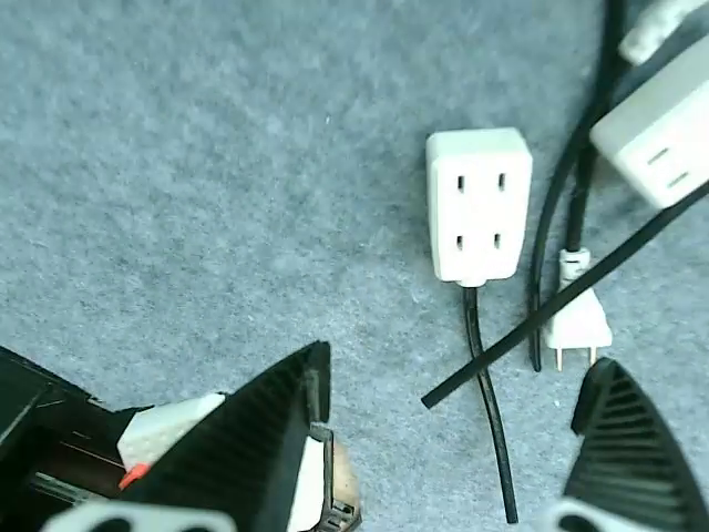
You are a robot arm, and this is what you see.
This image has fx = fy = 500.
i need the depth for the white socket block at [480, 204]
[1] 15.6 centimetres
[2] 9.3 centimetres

[1]

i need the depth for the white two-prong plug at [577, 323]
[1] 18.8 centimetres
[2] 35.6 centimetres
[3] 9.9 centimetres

[1]

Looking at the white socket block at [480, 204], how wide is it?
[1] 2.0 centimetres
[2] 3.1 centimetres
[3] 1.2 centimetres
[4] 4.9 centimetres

[2]

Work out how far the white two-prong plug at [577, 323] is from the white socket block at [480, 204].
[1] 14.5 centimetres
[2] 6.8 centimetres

[2]

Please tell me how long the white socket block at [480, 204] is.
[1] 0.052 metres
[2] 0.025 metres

[1]

